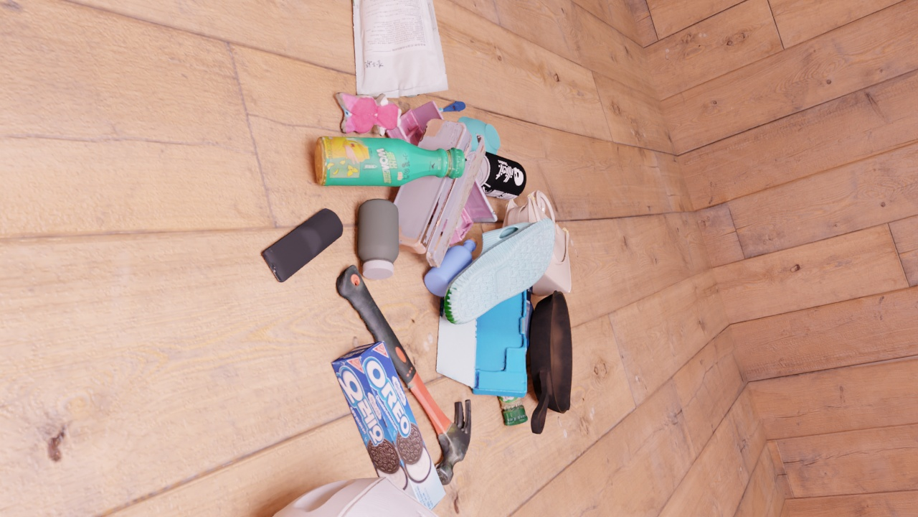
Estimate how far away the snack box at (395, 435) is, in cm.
85.7
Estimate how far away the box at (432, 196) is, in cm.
102.3
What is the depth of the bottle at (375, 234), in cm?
94.4
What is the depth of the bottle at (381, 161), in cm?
92.9
